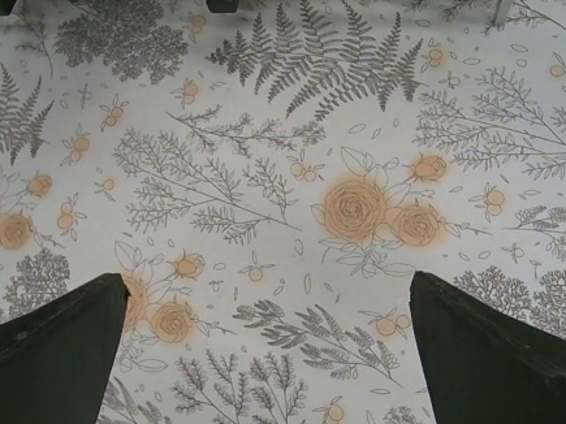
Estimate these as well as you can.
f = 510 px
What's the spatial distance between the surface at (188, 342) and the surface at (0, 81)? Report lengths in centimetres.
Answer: 27.4cm
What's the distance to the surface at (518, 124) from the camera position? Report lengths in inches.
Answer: 13.1in
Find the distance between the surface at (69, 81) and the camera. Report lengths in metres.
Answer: 0.406m
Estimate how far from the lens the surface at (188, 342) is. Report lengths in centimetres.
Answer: 33.3cm
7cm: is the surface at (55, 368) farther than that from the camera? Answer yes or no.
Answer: Yes
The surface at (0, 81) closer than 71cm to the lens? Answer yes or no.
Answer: Yes
